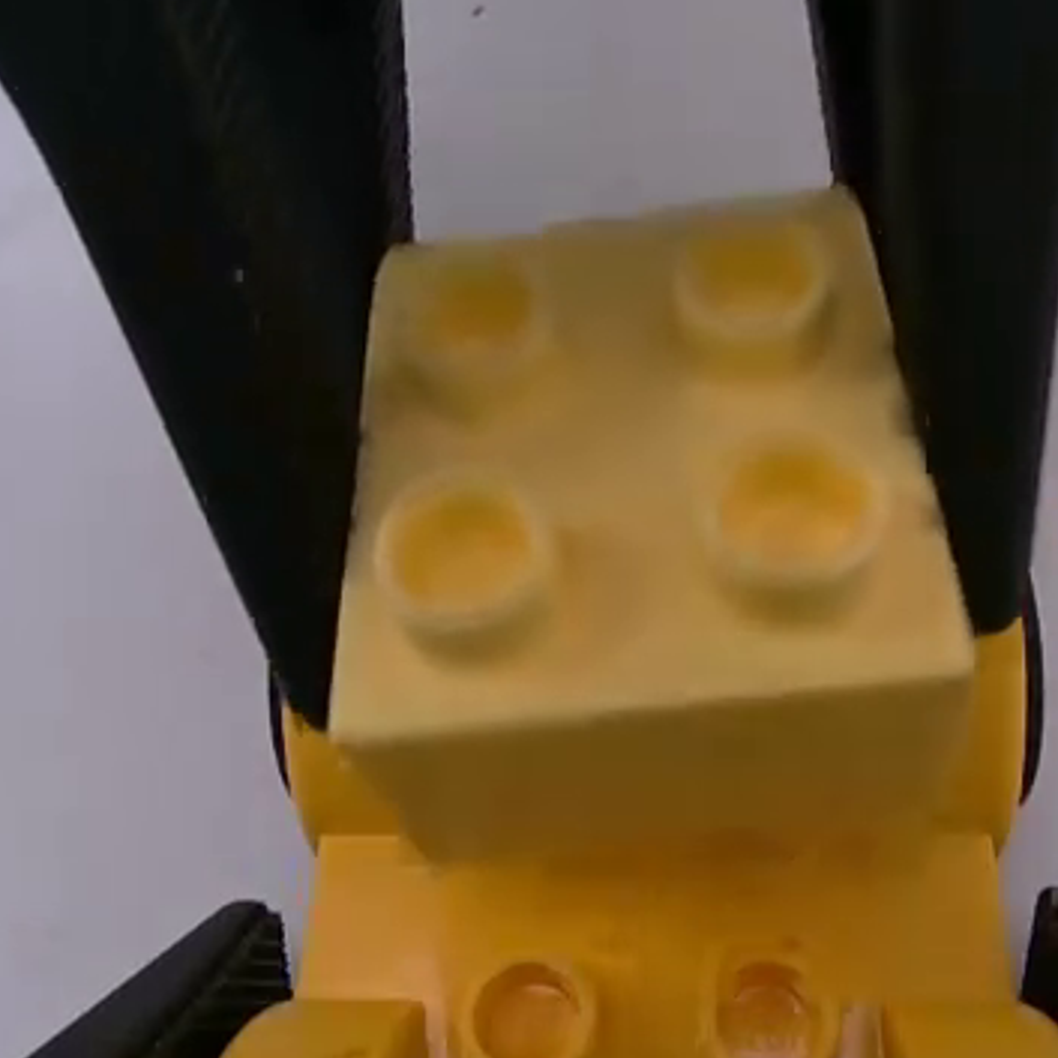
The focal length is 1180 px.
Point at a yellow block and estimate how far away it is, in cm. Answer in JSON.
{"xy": [654, 609], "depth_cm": 6.4}
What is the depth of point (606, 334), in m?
0.07
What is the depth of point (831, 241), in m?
0.07
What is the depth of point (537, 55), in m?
0.18
